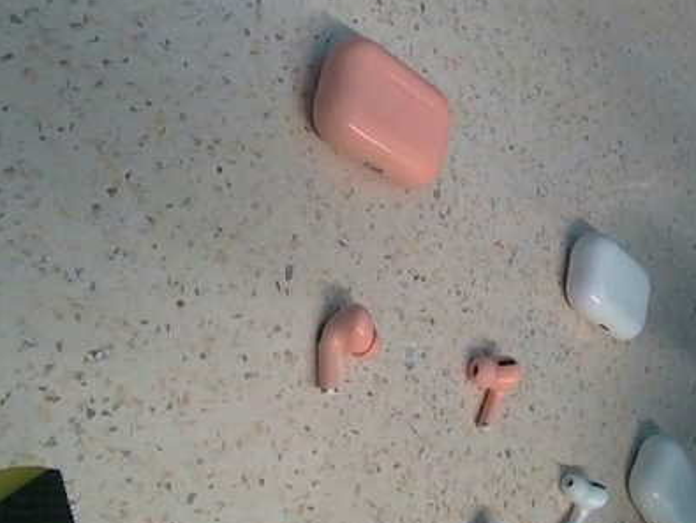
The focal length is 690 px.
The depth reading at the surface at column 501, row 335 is 12.1 in.
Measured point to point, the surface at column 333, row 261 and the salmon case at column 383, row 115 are 2.2 in apart.
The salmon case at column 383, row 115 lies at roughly 9.8 in from the camera.
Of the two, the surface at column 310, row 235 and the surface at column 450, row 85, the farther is the surface at column 450, row 85.
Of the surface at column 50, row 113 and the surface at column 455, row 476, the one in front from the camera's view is the surface at column 50, row 113.
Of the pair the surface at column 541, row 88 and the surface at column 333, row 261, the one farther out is the surface at column 541, row 88.
